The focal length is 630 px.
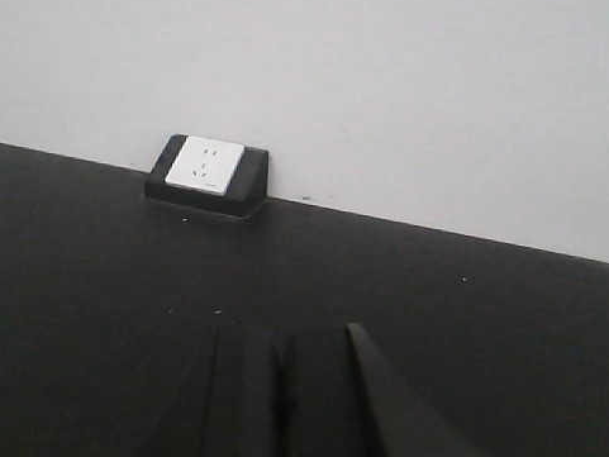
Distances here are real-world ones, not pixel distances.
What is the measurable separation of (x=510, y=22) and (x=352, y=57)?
0.183m

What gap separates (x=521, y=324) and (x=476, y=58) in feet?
1.006

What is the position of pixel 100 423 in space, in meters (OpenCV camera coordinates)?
(-0.144, 0.138, 0.447)

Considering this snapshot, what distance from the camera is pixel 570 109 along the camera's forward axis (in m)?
0.724

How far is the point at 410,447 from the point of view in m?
0.083

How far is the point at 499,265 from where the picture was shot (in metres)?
0.750

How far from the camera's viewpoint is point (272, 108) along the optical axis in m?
0.822

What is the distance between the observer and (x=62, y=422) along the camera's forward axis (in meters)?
0.445

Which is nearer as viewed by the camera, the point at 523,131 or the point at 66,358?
the point at 66,358

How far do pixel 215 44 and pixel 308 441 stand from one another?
778 millimetres

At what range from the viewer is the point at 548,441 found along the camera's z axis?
1.592ft

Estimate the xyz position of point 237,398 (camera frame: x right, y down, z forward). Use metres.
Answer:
(-0.010, 0.026, 0.096)

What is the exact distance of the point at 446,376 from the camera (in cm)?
54.2

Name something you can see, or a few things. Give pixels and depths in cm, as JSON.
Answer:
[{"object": "socket box", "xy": [207, 171], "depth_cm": 81.5}]

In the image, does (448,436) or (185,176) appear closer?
(448,436)

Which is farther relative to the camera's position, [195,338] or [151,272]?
[151,272]

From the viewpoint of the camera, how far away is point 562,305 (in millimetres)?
677

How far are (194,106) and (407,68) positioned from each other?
29.3 centimetres
